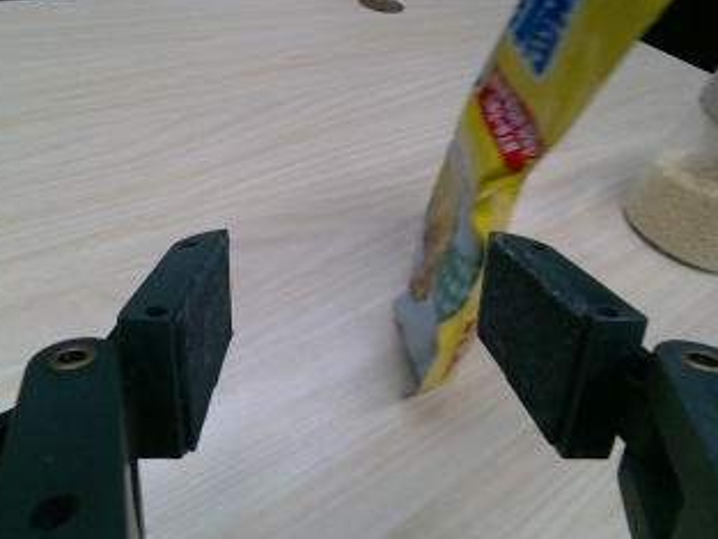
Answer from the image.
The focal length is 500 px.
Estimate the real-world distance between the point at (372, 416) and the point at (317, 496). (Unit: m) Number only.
0.038

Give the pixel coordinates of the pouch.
(480, 182)

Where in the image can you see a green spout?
No green spout in this image.

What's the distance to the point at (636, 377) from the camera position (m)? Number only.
0.080

